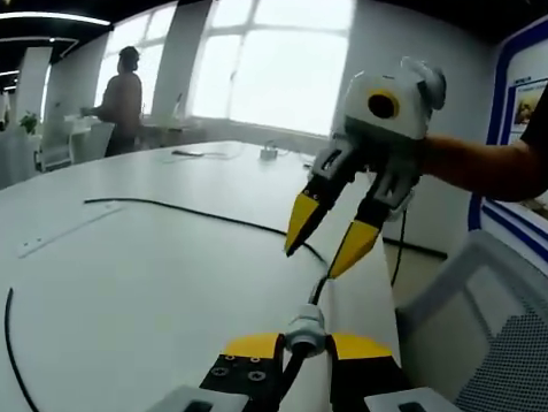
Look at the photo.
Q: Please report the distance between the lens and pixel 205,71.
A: around 254.2 centimeters
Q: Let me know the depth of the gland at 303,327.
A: around 11.3 centimeters
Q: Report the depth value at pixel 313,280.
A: around 34.8 centimeters
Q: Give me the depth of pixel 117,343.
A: around 18.4 centimeters
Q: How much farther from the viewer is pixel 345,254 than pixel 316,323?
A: around 4.8 centimeters
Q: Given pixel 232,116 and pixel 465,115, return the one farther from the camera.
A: pixel 232,116
